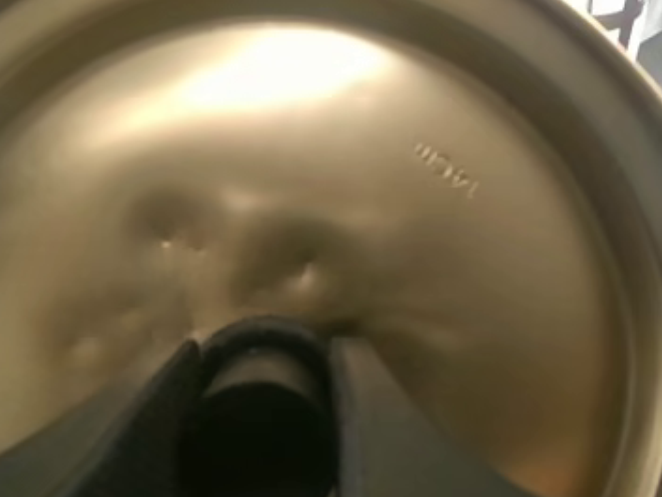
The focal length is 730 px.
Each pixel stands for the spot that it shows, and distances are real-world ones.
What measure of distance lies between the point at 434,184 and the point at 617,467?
0.220 ft

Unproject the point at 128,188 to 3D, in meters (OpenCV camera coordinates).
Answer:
(-0.040, -0.012, 0.143)

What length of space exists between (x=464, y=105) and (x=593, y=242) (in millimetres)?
37

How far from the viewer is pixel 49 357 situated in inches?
5.81

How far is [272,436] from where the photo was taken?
11.3 centimetres

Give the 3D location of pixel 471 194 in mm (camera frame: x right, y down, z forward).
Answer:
(28, -11, 142)

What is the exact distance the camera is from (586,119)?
134 millimetres

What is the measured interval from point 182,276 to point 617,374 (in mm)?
88

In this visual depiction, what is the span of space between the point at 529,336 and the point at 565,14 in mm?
62

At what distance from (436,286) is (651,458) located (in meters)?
0.05

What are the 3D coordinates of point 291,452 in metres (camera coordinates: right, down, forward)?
(-0.006, 0.030, 0.112)

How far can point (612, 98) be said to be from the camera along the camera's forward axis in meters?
0.13

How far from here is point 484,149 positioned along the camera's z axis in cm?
14.2

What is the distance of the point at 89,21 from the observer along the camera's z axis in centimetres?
13.5

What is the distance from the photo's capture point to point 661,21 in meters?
2.44

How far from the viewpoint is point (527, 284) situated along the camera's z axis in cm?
14.4

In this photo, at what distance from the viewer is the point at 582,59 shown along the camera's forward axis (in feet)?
0.43

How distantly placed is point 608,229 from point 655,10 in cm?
256.8
